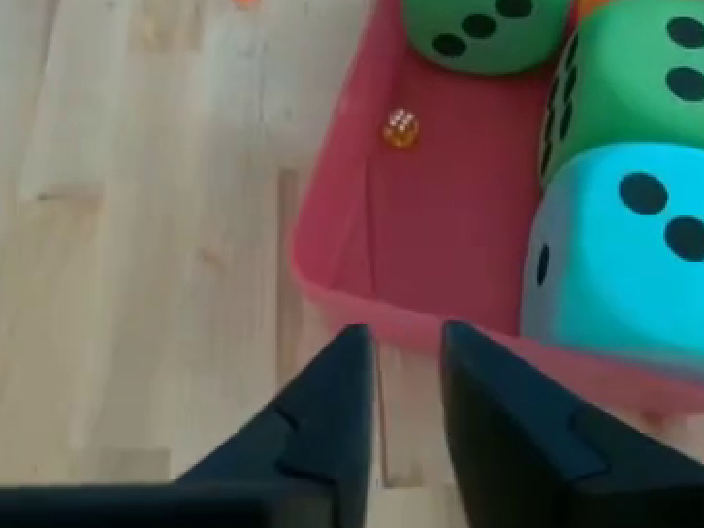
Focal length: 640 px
<question>If the small orange die near (402, 129) slid into the green die near (668, 78), which way would the green die near (668, 78) get knocked from the camera's view, right or left? Format: JSON</question>
<answer>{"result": "right"}</answer>
<question>If you had to point to where the green die near (668, 78) isn't, would you point left or right of centre? Format: JSON</question>
<answer>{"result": "left"}</answer>
